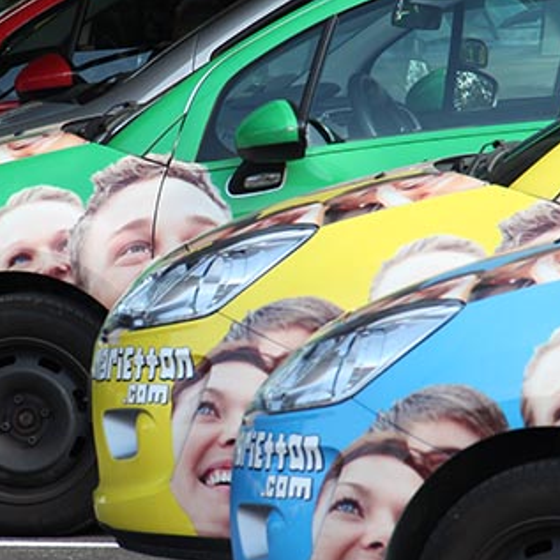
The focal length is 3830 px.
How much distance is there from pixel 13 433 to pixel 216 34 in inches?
54.3

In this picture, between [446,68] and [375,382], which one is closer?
[375,382]

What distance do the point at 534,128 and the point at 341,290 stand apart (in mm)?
1520

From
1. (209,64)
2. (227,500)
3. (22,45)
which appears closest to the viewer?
(227,500)

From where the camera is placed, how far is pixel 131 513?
9.53m

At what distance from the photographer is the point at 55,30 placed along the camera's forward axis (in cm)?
1494

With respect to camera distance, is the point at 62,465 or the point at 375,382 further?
the point at 62,465

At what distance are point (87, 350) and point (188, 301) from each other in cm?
193

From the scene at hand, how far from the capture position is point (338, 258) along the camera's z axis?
9.41 m

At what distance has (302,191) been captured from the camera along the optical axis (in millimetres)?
10826

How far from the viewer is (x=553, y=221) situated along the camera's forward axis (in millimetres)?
9160

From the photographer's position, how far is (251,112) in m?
11.1

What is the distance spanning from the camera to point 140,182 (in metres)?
11.3

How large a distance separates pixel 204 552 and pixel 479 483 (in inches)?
81.1

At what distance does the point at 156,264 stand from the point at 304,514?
8.41 ft

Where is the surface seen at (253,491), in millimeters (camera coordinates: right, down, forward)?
(-54, 428, 7732)

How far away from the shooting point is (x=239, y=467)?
7847mm

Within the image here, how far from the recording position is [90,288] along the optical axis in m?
11.5

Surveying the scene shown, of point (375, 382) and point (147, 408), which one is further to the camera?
point (147, 408)

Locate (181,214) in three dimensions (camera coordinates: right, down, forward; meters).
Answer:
(-0.29, -0.19, 11.21)

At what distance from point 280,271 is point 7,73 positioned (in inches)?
220

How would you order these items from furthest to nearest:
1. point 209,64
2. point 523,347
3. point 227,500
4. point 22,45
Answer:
point 22,45, point 209,64, point 227,500, point 523,347

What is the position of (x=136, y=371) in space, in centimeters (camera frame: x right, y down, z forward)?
(-36, 23, 969)
